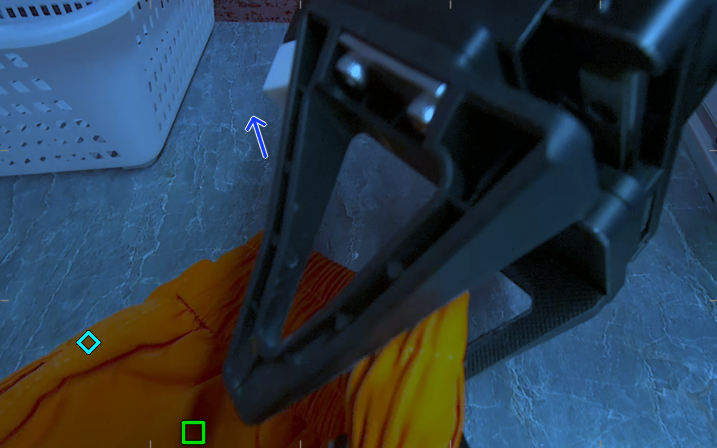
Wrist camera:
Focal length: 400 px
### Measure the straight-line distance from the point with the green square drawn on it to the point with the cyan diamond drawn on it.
0.059m.

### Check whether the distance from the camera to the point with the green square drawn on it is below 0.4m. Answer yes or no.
Yes.

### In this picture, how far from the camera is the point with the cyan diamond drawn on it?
0.182m.

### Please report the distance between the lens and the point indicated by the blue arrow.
0.310m.

